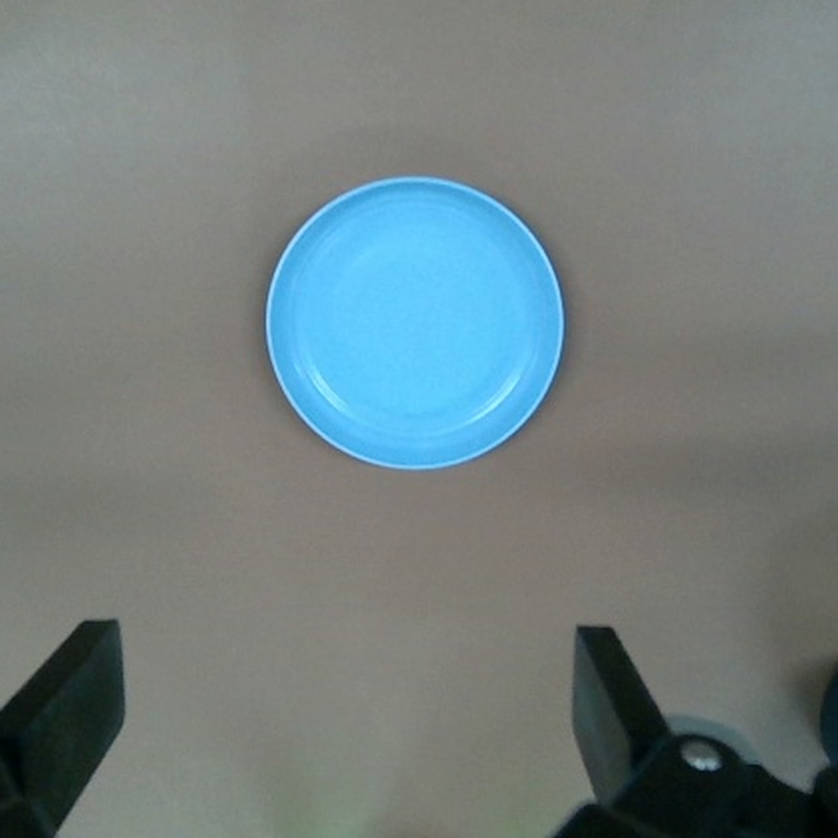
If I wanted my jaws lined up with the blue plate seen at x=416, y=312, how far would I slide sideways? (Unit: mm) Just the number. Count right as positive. 21
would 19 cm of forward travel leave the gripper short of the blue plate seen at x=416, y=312 Yes.
